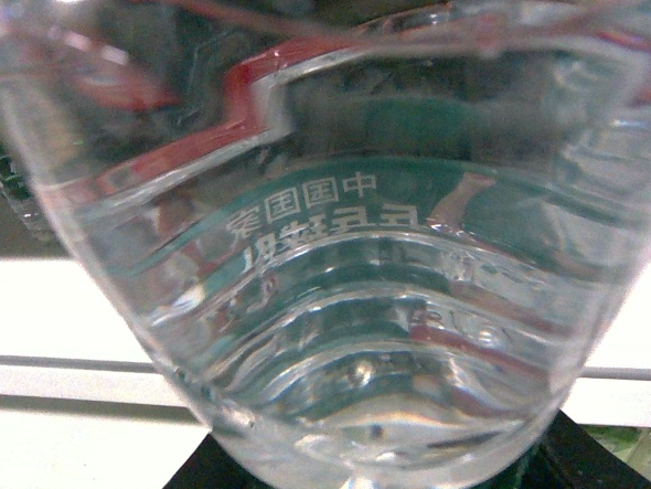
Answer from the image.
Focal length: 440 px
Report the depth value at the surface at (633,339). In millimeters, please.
260mm

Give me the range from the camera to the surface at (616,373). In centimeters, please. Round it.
25cm

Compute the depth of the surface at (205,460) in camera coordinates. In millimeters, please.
65mm

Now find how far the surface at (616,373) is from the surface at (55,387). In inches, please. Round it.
14in

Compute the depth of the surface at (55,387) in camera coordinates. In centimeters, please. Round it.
31cm

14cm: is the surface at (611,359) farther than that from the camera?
Yes

